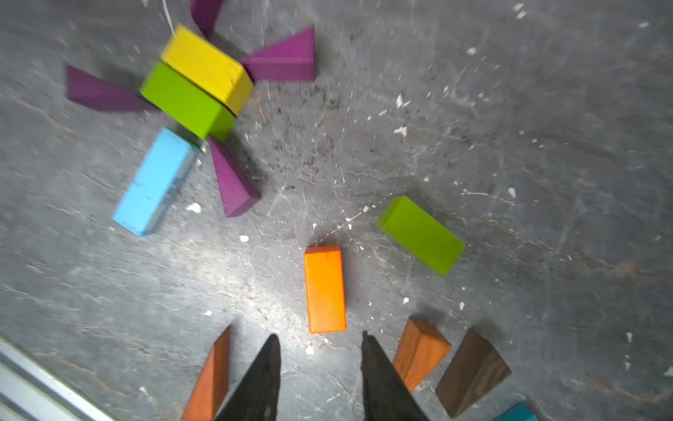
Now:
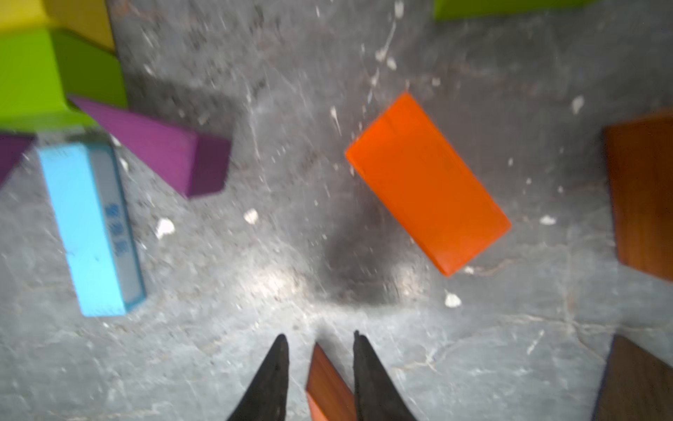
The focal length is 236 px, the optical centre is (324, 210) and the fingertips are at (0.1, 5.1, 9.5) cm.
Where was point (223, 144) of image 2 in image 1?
[256, 196]
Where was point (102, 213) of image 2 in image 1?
[171, 180]
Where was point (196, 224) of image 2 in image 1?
[212, 219]
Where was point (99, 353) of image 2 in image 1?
[91, 241]
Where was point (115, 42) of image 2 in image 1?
[240, 113]
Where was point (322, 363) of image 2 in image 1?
[224, 339]
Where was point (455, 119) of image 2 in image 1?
[360, 269]
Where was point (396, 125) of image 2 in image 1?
[328, 258]
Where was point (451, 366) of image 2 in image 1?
[288, 385]
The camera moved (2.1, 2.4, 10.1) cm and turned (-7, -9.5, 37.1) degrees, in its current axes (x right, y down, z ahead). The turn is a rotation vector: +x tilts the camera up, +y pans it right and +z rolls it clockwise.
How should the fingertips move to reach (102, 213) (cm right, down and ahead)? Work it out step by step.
In image 1: (171, 180)
Lens distortion: small
Corrected for the turn = (171, 180) rotated by (7, 9.5, -37.1) degrees = (223, 235)
Shift in x = 223 - 102 = 121 px
Pixels from centre = 223 - 324 = -101 px
Depth = (focal length × move right - pixels from centre × move ahead) / shift = (236 × 2.1 - (-101) × 10.1) / 121 = (495.6 - (-1020.1)) / 121 = 1515.7 / 121 = 12.5 cm
Right of the camera = (x - centre x) × depth / focal length = (102 - 324) × 12.5 / 236 = -11.8 cm
Down from the camera = (y - centre y) × depth / focal length = (213 - 210) × 12.5 / 236 = 0.2 cm
From the fingertips = (right, down, depth) - fingertips = (-11.8, 0.2, 12.5) - (0.1, 5.1, 9.5) = (-11.9, -4.9, 3.0) cm
Between the fingers? no
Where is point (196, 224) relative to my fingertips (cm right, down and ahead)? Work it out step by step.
In image 1: (212, 219)
Lens distortion: small
Corrected for the turn = (212, 219) rotated by (7, 9.5, -37.1) degrees = (273, 242)
Shift in x = 273 - 196 = 77 px
Pixels from centre = 273 - 324 = -51 px
Depth = (focal length × move right - pixels from centre × move ahead) / shift = (236 × 2.1 - (-51) × 10.1) / 77 = (495.6 - (-515.1)) / 77 = 1010.7 / 77 = 13.1 cm
Right of the camera = (x - centre x) × depth / focal length = (196 - 324) × 13.1 / 236 = -7.1 cm
Down from the camera = (y - centre y) × depth / focal length = (224 - 210) × 13.1 / 236 = 0.8 cm
From the fingertips = (right, down, depth) - fingertips = (-7.1, 0.8, 13.1) - (0.1, 5.1, 9.5) = (-7.2, -4.3, 3.6) cm
Between the fingers? no
